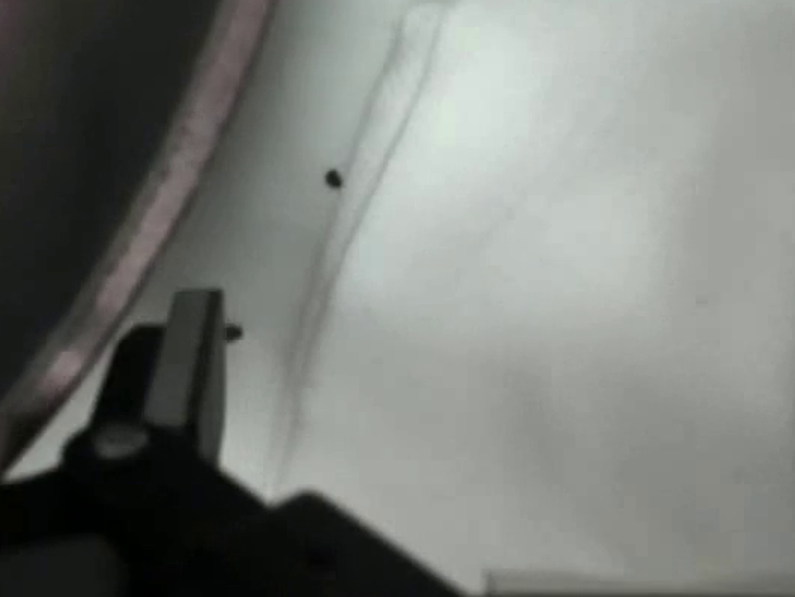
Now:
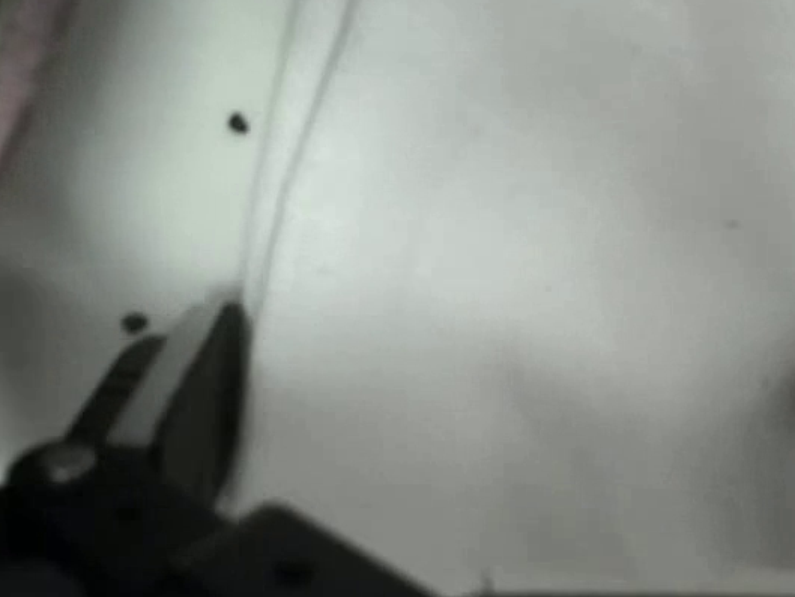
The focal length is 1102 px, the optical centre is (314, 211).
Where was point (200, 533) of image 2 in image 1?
on the gripper
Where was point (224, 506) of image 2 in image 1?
on the gripper
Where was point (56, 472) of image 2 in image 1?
on the gripper
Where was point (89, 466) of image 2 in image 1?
on the gripper
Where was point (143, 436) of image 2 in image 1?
on the gripper
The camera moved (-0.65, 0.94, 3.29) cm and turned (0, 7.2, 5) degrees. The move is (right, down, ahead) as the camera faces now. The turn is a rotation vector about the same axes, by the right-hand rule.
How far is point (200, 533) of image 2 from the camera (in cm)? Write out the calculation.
Same point in image 1: it moves with the camera, so can't triangulate
Depth ≈ 9.9 cm
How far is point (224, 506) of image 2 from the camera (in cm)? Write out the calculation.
Same point in image 1: it moves with the camera, so can't triangulate
Depth ≈ 10.4 cm
